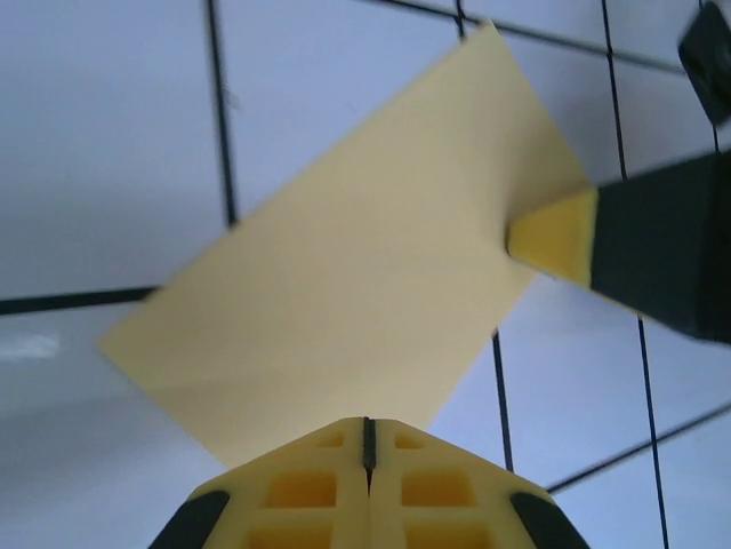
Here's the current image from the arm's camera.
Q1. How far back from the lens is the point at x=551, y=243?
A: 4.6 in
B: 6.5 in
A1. B

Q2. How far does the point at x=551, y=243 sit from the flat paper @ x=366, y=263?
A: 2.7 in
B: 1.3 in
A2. A

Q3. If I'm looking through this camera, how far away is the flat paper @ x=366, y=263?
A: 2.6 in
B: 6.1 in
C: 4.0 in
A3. B

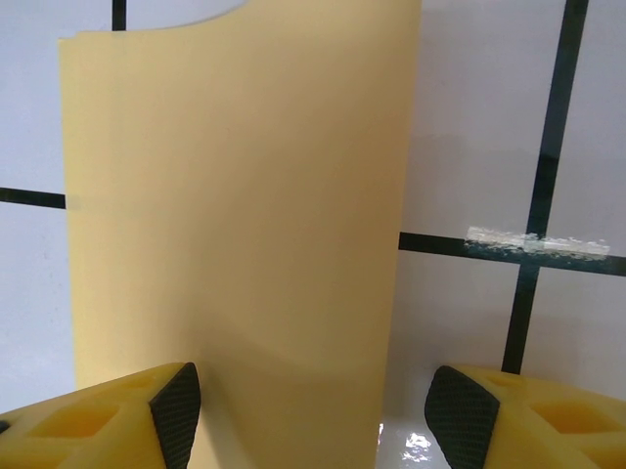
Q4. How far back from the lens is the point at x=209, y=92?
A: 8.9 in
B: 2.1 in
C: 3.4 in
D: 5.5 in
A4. C

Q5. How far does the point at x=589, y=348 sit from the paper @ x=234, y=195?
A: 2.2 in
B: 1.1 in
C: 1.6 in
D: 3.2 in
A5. D

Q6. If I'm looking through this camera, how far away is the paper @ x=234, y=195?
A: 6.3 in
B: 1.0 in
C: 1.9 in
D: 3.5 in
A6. D

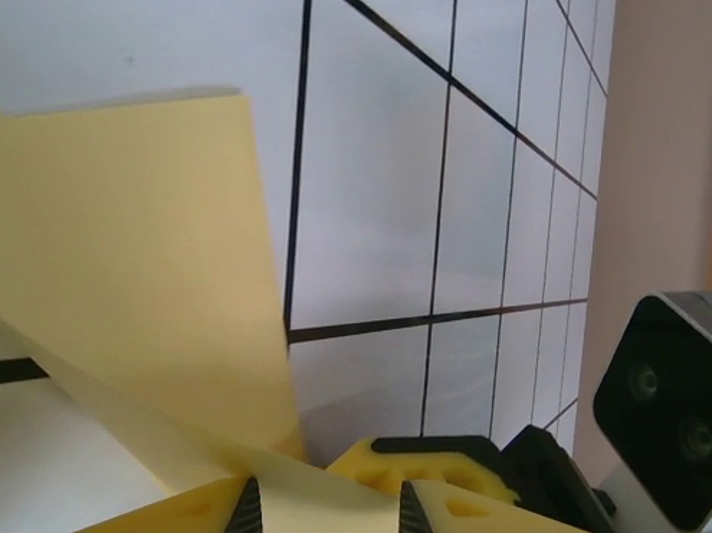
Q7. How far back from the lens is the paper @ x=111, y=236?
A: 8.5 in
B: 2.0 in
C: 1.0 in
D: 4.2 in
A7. D

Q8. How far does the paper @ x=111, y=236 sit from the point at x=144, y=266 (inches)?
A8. 0.4 in

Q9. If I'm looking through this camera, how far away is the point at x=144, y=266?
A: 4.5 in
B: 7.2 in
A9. A

